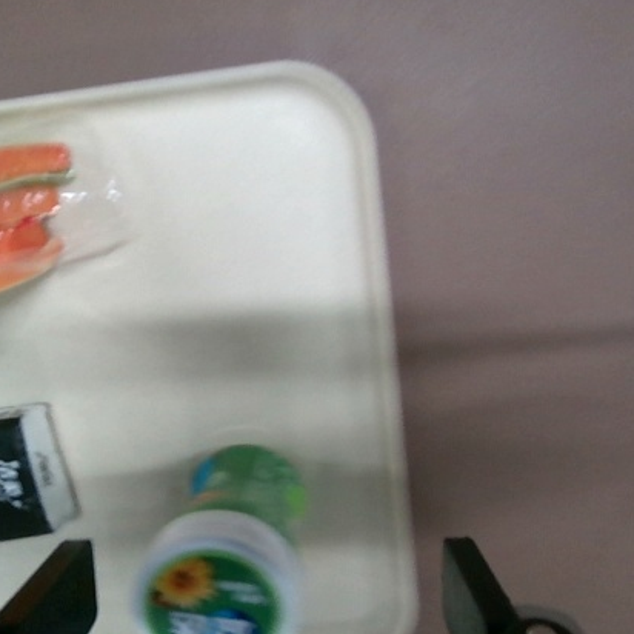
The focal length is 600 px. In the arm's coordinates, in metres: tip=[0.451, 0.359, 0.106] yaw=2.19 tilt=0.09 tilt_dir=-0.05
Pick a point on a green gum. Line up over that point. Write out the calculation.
Green gum: at (225, 577)
Where the gripper would land: (304, 411)
Gap right in the image: about -0.018 m
Gap up in the image: about -0.022 m
Image right, in the arm's axes = (cos(yaw), sin(yaw)) = (cos(2.19), sin(2.19)) = (-0.580, 0.814)
Image up, in the arm's axes = (-sin(yaw), cos(yaw)) = (-0.814, -0.580)
Move = gap right * image right + gap up * image up = -0.018 * (-0.580, 0.814) + (-0.022) * (-0.814, -0.580) = (0.028, -0.002) m
Goal = tip + move = (0.451, 0.359) + (0.028, -0.002) = (0.479, 0.357) m
Length of the move = sqrt(0.028^2 + (-0.002)^2) = 0.028 m
Lined up before the move (within 0.02 m)? 0.028 >= 0.02, so no
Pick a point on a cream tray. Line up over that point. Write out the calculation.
Cream tray: at (274, 202)
Where the gripper would land: (304, 411)
Gap right in the image: about -0.010 m
Gap up in the image: about 0.091 m
Image right, in the arm's axes = (cos(yaw), sin(yaw)) = (cos(2.19), sin(2.19)) = (-0.580, 0.814)
Image up, in the arm's axes = (-sin(yaw), cos(yaw)) = (-0.814, -0.580)
Move = gap right * image right + gap up * image up = -0.010 * (-0.580, 0.814) + 0.091 * (-0.814, -0.580) = (-0.068, -0.061) m
Goal = tip + move = (0.451, 0.359) + (-0.068, -0.061) = (0.383, 0.298) m
Length of the move = sqrt((-0.068)^2 + (-0.061)^2) = 0.091 m
Lined up before the move (within 0.02 m)? 0.091 >= 0.02, so no
